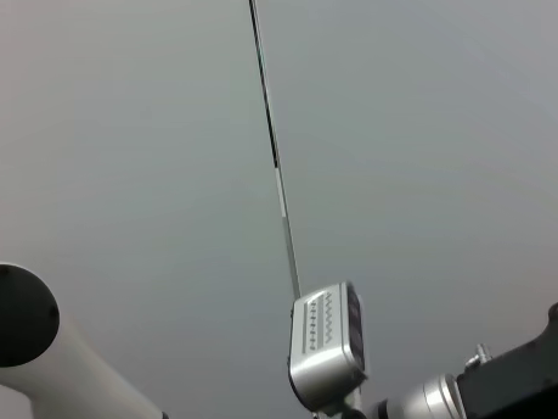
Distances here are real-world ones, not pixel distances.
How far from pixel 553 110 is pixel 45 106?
1.758ft

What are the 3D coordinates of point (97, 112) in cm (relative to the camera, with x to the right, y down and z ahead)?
(-18.3, -9.8, 76.1)

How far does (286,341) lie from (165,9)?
36.5 centimetres

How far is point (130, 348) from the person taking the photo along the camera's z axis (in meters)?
0.744

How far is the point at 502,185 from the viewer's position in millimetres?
787

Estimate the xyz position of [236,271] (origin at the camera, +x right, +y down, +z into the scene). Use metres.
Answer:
(-0.044, 0.063, 0.757)

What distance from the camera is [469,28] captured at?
79.8 cm

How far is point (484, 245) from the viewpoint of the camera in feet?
2.557

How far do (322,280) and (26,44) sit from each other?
383mm

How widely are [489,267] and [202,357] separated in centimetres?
31.6

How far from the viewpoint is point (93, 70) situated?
0.764m

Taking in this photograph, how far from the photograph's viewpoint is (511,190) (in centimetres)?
78.7

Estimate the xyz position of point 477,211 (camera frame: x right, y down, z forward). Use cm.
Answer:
(21.3, 0.2, 78.2)

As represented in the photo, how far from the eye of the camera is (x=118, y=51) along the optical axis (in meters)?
0.768

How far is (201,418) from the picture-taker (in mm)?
743

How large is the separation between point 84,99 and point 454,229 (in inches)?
15.98

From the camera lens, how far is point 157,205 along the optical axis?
75.7cm

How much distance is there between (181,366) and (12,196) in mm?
237
